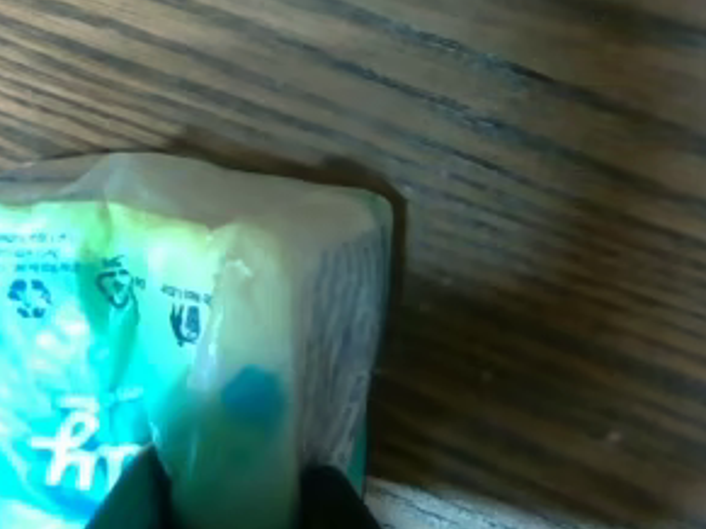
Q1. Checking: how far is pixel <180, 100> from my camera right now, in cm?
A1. 9.7 centimeters

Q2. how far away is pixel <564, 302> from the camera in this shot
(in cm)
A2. 9.2 centimeters

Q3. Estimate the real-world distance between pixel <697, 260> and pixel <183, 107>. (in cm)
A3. 6.1 centimeters

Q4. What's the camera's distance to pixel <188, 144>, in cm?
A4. 9.8 centimeters

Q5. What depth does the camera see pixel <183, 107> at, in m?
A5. 0.097 meters

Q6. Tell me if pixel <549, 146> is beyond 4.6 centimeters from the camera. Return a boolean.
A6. True

